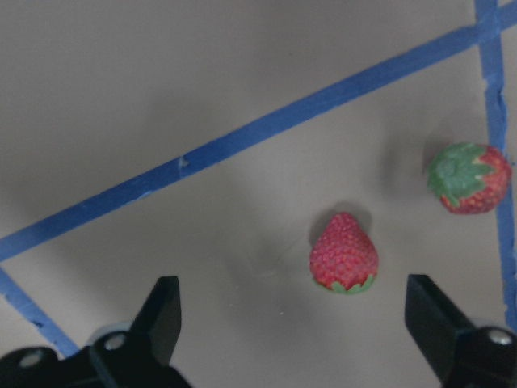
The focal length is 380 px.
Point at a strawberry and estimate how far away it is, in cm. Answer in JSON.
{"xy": [343, 264], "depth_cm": 16.5}
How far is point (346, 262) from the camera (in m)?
0.165
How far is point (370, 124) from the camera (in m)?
0.165
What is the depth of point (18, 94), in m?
0.137
